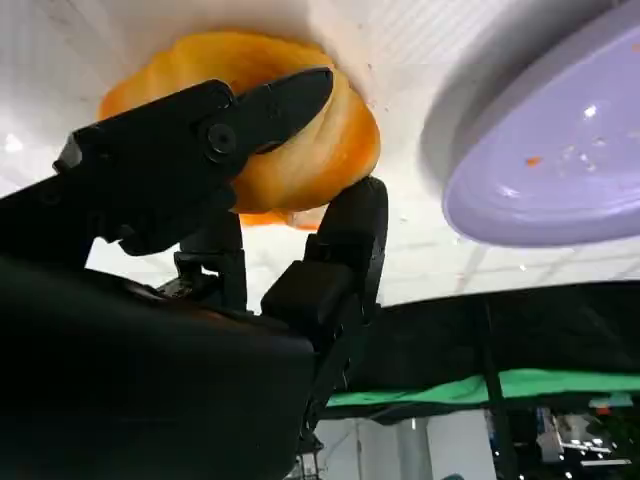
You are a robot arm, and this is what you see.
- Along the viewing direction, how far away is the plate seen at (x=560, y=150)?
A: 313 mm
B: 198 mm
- B
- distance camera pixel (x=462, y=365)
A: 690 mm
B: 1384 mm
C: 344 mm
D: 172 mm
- A
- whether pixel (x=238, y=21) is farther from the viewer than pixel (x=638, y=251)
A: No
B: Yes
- A
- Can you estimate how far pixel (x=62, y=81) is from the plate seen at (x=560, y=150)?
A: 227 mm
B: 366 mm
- A
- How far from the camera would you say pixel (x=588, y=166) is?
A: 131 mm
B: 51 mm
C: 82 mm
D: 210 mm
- D
